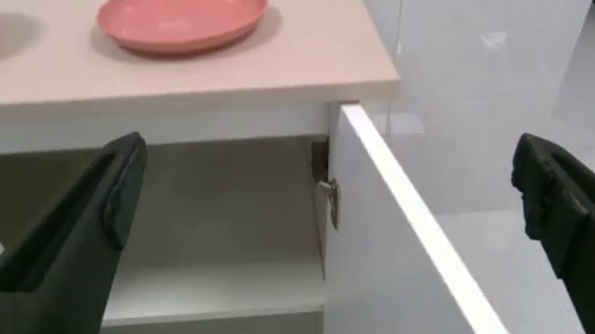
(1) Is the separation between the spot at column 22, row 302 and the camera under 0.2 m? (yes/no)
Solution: yes
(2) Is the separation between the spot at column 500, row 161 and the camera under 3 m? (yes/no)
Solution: yes
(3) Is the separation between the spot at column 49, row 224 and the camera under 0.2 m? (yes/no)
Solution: yes
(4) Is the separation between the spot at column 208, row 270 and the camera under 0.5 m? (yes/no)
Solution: no
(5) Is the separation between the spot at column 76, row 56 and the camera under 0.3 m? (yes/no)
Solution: no
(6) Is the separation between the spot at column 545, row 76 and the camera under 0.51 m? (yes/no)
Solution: no
